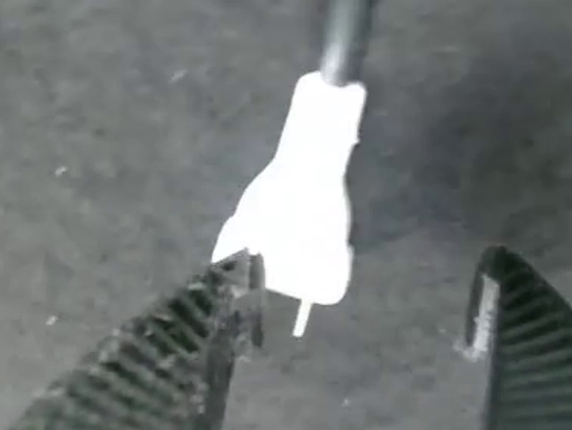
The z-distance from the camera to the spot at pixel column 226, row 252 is 14 cm.
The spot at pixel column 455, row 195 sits 13 cm from the camera.
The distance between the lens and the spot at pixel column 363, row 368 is 16 cm.
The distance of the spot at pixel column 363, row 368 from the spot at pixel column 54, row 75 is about 10 cm.
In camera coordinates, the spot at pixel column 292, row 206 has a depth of 13 cm.
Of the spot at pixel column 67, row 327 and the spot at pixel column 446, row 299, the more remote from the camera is the spot at pixel column 67, row 327.
